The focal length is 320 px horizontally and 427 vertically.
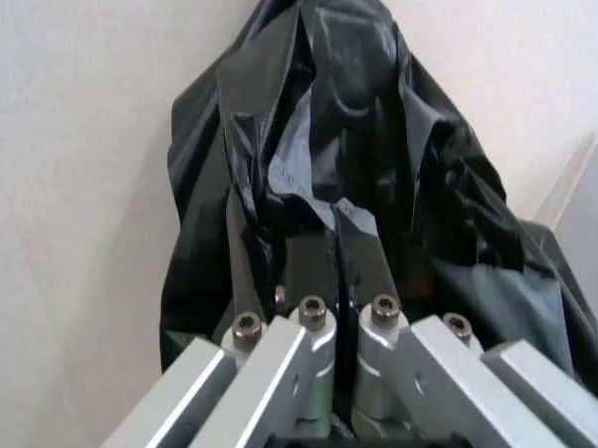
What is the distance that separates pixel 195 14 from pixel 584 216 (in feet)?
2.409

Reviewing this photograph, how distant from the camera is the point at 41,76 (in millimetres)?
224

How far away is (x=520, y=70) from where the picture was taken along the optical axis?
40.3 centimetres

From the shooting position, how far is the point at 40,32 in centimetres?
21.5

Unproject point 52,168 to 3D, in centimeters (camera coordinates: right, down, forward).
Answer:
(-19.1, -3.2, 24.8)

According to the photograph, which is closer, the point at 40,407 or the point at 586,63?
the point at 40,407

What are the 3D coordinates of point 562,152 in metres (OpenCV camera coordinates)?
(0.428, -0.087, 0.515)

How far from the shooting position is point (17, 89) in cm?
22.2

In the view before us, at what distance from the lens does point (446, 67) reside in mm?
355

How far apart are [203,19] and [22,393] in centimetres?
31.7

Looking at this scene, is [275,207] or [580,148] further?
[580,148]

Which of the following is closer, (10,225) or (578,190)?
(10,225)

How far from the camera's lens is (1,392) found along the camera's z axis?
302 mm

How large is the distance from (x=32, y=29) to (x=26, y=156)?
0.070 metres

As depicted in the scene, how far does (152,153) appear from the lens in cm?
27.3

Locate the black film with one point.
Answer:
[382, 183]

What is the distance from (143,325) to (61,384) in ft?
0.298

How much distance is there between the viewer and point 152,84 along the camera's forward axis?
25.3cm
